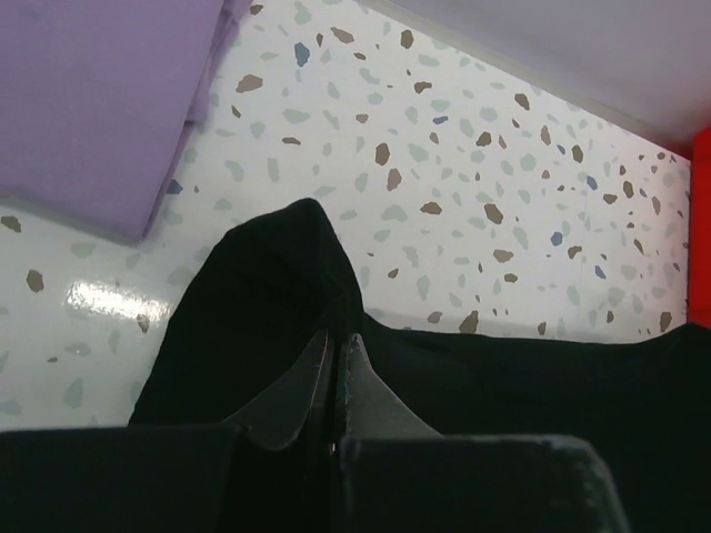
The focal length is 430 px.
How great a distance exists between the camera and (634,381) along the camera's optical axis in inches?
14.72

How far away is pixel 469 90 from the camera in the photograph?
39.8 cm

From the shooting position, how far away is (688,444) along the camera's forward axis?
35.5 centimetres

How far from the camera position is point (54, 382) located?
0.251 m

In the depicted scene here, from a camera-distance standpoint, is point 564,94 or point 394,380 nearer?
point 394,380

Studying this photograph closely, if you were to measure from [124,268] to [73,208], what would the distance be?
47mm

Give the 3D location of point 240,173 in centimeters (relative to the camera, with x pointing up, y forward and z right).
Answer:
(6.9, 31.2, -8.8)

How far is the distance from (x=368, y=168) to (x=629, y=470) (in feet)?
1.060

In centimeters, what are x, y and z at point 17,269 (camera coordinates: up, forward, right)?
(0.0, 25.5, -20.6)

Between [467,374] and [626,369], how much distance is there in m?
0.160

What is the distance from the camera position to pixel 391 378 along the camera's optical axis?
30.2 centimetres

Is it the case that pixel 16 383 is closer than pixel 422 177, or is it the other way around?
pixel 16 383

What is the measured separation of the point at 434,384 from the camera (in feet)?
1.037

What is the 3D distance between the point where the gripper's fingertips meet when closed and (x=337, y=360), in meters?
0.033

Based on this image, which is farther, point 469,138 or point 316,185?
point 469,138

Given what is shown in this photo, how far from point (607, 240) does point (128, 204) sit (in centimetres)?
41.4

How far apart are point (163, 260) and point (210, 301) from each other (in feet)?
0.145

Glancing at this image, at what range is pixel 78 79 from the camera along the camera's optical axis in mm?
257

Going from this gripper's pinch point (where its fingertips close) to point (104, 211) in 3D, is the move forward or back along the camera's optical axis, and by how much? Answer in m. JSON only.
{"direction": "forward", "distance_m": 0.101}

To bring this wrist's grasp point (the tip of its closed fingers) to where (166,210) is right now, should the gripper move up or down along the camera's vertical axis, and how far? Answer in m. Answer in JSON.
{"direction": "up", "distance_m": 0.065}

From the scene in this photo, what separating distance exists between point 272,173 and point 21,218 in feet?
0.520

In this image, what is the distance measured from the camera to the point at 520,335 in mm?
366

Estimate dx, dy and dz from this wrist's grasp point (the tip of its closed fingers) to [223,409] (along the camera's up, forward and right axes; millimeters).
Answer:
(-60, 112, -76)

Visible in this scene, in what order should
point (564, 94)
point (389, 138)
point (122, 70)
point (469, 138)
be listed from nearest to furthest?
1. point (122, 70)
2. point (389, 138)
3. point (469, 138)
4. point (564, 94)

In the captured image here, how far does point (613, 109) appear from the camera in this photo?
0.466 m

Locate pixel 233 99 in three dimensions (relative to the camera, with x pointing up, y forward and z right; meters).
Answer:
(0.127, 0.321, -0.096)

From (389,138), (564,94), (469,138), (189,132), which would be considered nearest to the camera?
(189,132)
